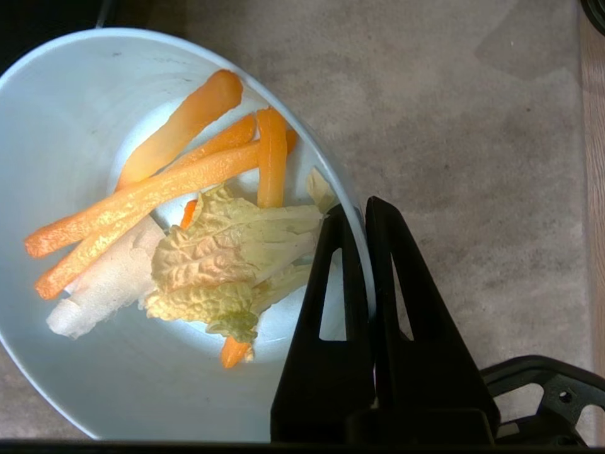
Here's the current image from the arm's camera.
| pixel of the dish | (37,189) |
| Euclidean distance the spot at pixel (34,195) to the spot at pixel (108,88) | 4.4 cm |
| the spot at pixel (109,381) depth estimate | 14.4 cm |
